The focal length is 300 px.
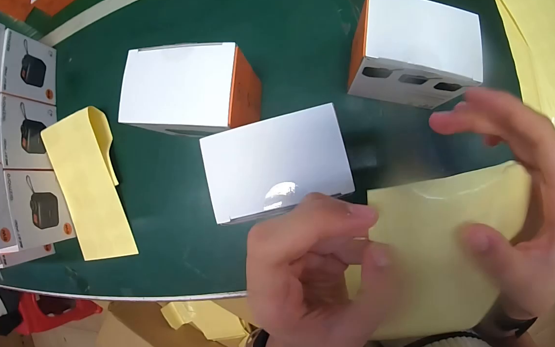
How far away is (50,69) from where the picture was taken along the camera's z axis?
1.118 feet

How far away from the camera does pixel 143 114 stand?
211mm

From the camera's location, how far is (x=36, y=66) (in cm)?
31.7

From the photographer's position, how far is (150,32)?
330 millimetres

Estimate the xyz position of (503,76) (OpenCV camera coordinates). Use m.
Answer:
(0.285, -0.117, 0.283)

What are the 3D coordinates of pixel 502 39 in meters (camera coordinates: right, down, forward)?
(0.292, -0.168, 0.278)

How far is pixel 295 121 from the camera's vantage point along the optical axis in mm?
194

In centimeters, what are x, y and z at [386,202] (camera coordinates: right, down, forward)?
(4.3, 1.2, 11.3)

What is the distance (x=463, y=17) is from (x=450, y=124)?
0.12 meters

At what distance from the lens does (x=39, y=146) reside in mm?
314

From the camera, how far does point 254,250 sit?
0.10m

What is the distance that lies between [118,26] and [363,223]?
404 mm

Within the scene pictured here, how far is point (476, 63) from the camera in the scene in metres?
0.18

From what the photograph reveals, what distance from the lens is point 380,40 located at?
18.5 cm
